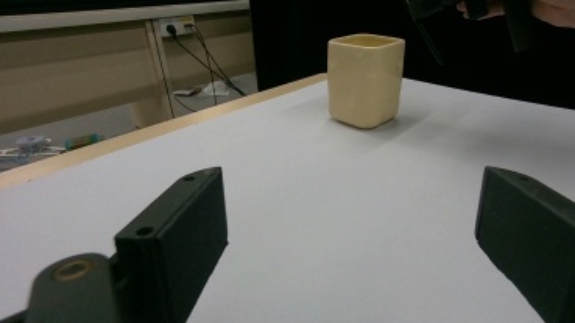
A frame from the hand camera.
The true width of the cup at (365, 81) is 99 millimeters.
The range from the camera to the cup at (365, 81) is 435 millimeters.
